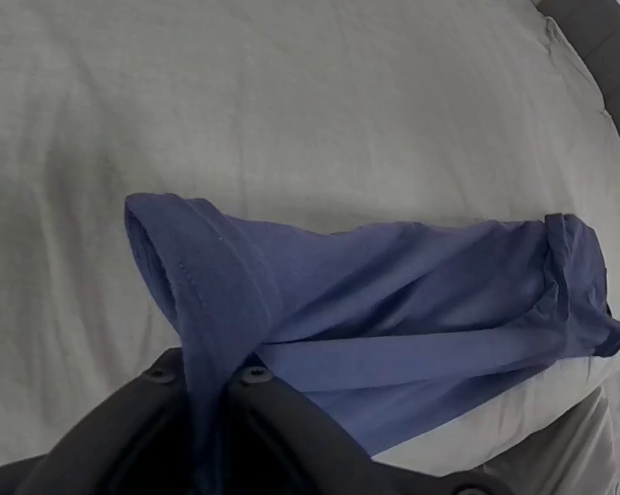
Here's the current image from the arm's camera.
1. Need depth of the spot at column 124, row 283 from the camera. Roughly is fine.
184 mm
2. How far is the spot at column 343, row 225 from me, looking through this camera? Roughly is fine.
272 mm
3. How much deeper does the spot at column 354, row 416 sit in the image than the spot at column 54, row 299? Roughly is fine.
56 mm
